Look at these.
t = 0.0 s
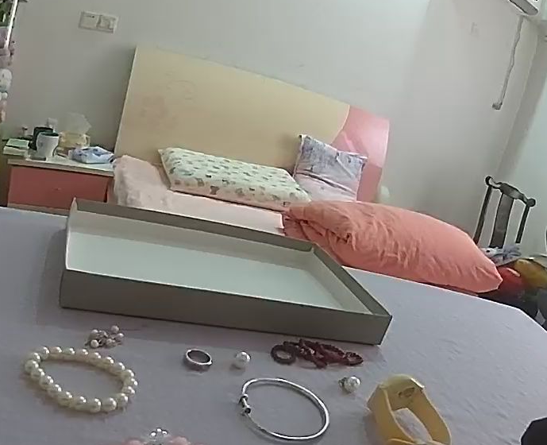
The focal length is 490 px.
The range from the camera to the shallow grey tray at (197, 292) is 0.41 meters.
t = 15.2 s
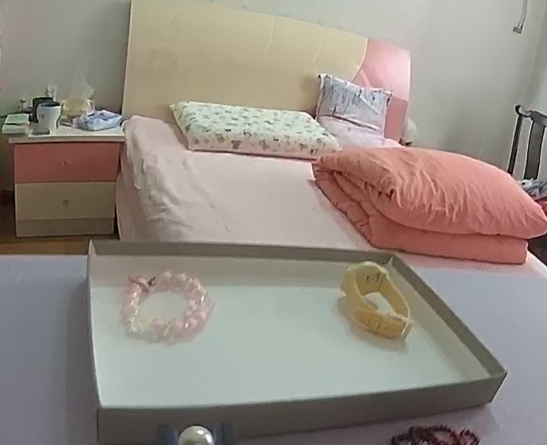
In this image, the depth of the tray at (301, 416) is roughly 0.30 meters.
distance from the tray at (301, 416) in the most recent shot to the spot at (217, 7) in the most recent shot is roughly 2.14 meters
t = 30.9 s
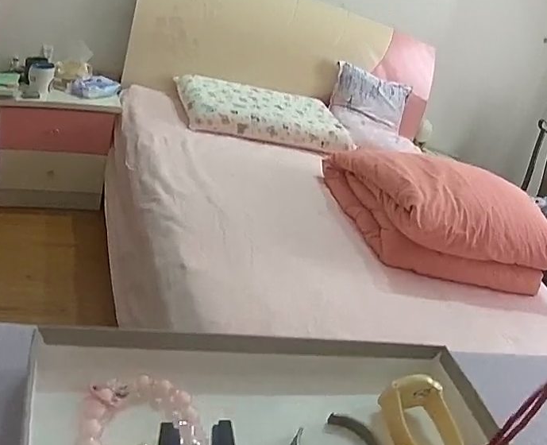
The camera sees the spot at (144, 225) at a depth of 1.17 meters.
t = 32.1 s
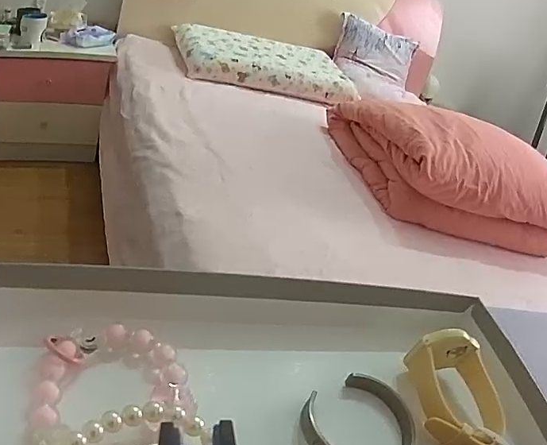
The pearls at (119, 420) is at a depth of 0.18 meters.
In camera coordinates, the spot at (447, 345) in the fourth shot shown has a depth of 0.28 meters.
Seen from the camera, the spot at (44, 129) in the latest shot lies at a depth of 1.65 meters.
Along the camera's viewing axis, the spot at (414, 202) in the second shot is 1.36 meters out.
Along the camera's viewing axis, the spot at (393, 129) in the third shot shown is 2.33 meters out.
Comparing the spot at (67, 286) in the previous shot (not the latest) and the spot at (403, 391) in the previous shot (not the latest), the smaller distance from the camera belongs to the spot at (403, 391) in the previous shot (not the latest).
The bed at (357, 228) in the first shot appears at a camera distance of 1.54 meters.
